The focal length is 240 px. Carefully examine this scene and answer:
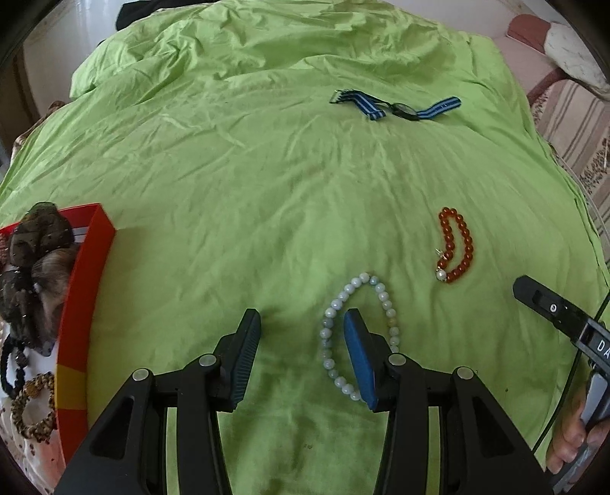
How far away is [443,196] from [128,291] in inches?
10.43

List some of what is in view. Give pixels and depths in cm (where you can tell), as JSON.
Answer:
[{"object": "green bedsheet", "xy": [229, 190], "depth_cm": 16.2}, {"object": "striped sofa", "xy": [564, 114]}, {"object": "pale bead bracelet", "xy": [337, 303]}, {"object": "dark scrunchie", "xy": [34, 244]}, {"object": "red box", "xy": [90, 267]}, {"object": "blue striped strap", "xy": [400, 105], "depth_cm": 28.7}]

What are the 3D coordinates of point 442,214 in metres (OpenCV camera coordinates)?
(0.119, -0.034, 0.173)

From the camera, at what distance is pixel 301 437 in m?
0.088

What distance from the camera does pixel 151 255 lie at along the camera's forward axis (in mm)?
131

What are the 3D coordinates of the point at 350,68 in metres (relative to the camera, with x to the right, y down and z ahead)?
(0.077, -0.306, 0.291)

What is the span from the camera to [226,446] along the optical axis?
0.080m

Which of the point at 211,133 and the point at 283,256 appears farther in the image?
the point at 211,133

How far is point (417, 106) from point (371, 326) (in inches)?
14.24

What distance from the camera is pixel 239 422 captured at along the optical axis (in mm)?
89

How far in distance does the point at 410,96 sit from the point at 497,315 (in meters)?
0.363

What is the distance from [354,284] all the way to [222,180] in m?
0.124

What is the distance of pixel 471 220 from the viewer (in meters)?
0.177

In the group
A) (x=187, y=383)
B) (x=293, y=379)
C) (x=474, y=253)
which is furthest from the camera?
(x=474, y=253)

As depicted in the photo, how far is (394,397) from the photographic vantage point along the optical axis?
0.208 feet

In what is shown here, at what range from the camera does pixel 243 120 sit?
215 millimetres

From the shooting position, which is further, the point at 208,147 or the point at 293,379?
the point at 208,147

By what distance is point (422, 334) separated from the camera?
0.122 meters
